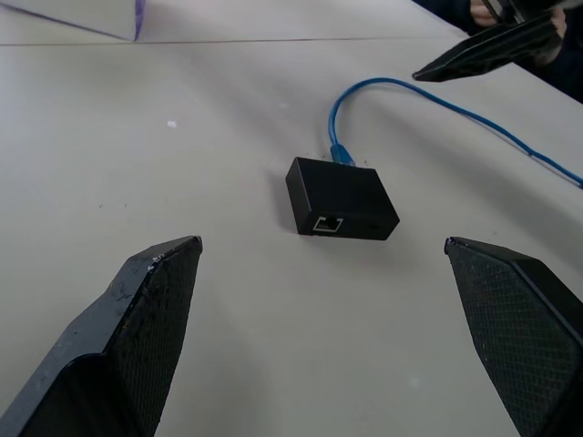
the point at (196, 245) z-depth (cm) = 10.0
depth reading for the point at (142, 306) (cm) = 6.5
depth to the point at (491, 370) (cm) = 8.0
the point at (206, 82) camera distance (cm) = 26.5
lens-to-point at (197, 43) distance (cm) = 29.9
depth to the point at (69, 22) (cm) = 25.2
